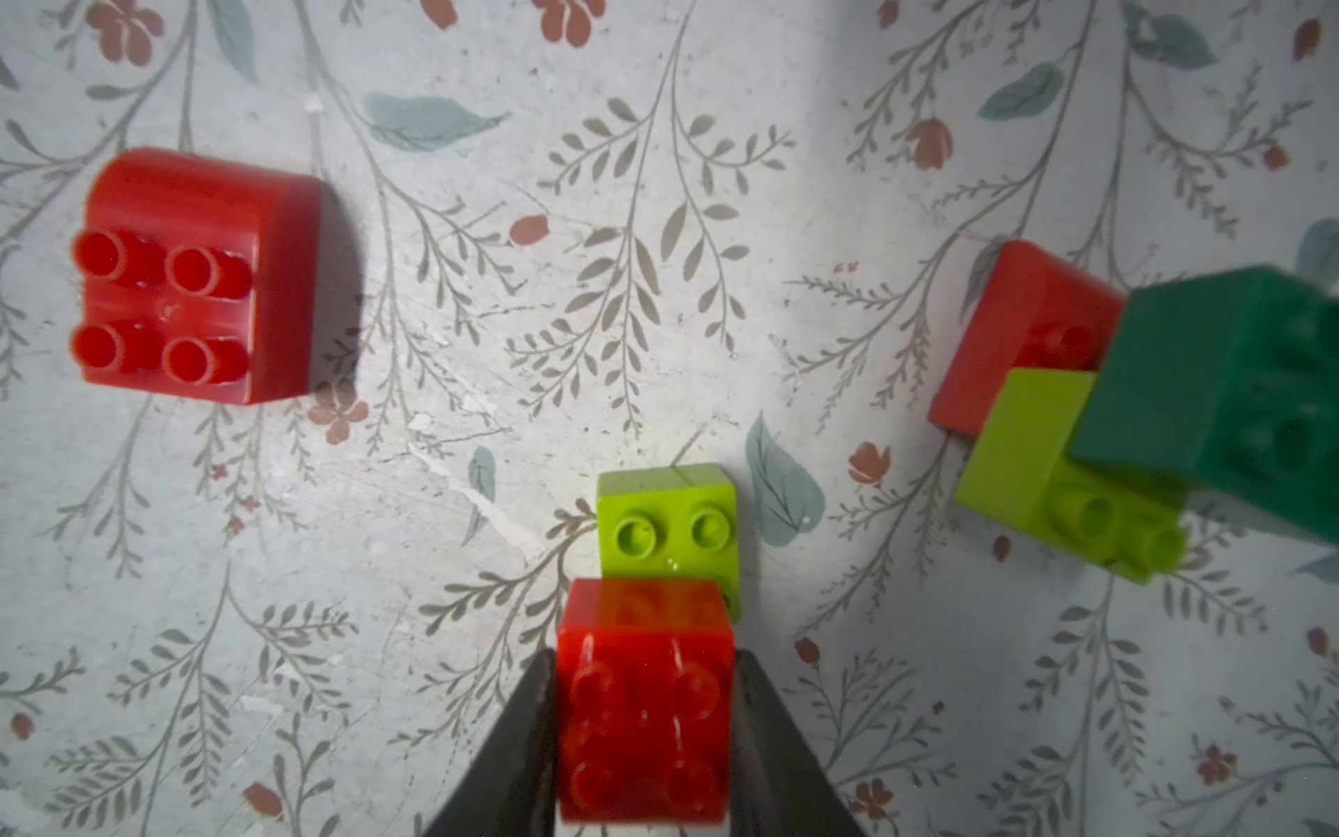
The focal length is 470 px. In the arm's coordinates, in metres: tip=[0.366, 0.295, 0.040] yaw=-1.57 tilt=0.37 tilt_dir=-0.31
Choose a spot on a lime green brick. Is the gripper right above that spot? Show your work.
Lime green brick: pixel (1062, 501)
Spot straight below the gripper: (651, 678)
Gap right in the image ≈ 0.078 m
Gap up in the image ≈ 0.035 m
Image right, in the arm's axes = (cos(yaw), sin(yaw)) = (cos(-1.57), sin(-1.57)) = (0.001, -1.000)
Image up, in the arm's axes = (-sin(yaw), cos(yaw)) = (1.000, 0.001)
Move = gap right × image right + gap up × image up = 0.078 × (0.001, -1.000) + 0.035 × (1.000, 0.001) = (0.035, -0.078) m
New position = tip + move = (0.366, 0.295) + (0.035, -0.078) = (0.401, 0.217) m
Length of the move = √(0.035² + (-0.078)²) = 0.085 m
Lined up (within 0.02 m)? 0.085 ≥ 0.02, so no
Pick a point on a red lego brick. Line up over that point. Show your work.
Red lego brick: pixel (192, 251)
Spot straight below the gripper: (651, 678)
Gap right in the image ≈ -0.086 m
Gap up in the image ≈ 0.078 m
Image right, in the arm's axes = (cos(yaw), sin(yaw)) = (cos(-1.57), sin(-1.57)) = (0.001, -1.000)
Image up, in the arm's axes = (-sin(yaw), cos(yaw)) = (1.000, 0.001)
Move = gap right × image right + gap up × image up = -0.086 × (0.001, -1.000) + 0.078 × (1.000, 0.001) = (0.078, 0.086) m
New position = tip + move = (0.366, 0.295) + (0.078, 0.086) = (0.444, 0.381) m
Length of the move = √(0.078² + 0.086²) = 0.116 m
Lined up already (within 0.02 m)? 0.116 ≥ 0.02, so no
